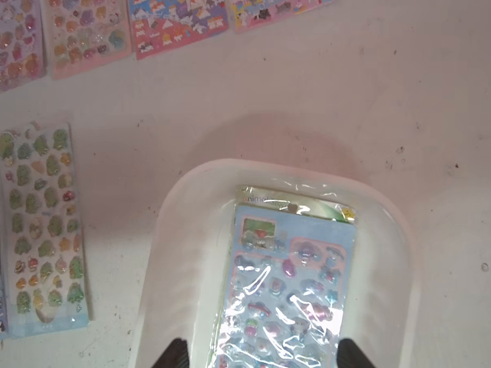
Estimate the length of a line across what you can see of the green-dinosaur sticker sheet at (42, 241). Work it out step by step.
Physical size ≈ 19.9 cm
Edges: (33, 123), (49, 331)
Size in pixels = √((49 − 33)² + (331 − 123)²) = 209 px
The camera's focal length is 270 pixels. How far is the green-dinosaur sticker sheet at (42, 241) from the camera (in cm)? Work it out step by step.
Distance from the camera = focal length × physical size ÷ size in pixels = 270 × 19.9 ÷ 209 = 25.7 cm
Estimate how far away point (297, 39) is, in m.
0.24
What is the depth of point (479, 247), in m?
0.21
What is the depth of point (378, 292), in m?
0.22
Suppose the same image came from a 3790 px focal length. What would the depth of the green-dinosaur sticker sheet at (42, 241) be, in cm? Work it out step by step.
Distance from the camera = focal length × physical size ÷ size in pixels = 3790 × 19.9 ÷ 209 = 360.9 cm
